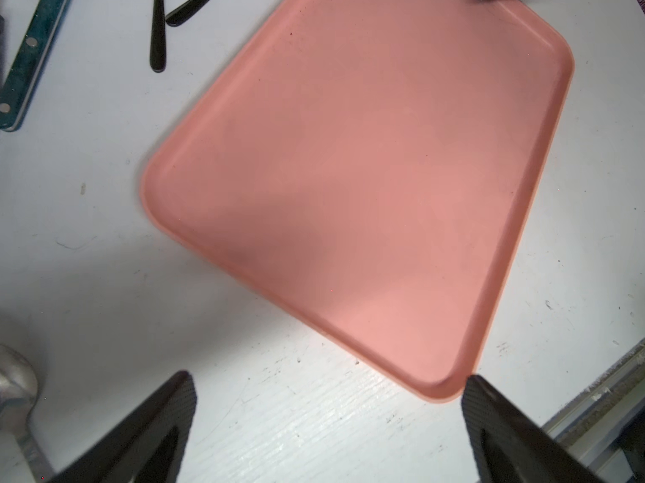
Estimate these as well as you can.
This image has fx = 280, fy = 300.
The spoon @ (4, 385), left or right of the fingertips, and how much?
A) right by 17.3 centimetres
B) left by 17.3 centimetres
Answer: B)
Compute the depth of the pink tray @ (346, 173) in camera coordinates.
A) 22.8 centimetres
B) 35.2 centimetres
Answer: A)
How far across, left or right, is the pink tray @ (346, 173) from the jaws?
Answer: right by 1.1 centimetres
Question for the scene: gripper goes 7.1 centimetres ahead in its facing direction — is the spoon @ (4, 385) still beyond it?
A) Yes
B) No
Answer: B)
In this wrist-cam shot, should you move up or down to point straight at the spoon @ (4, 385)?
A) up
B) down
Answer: B)
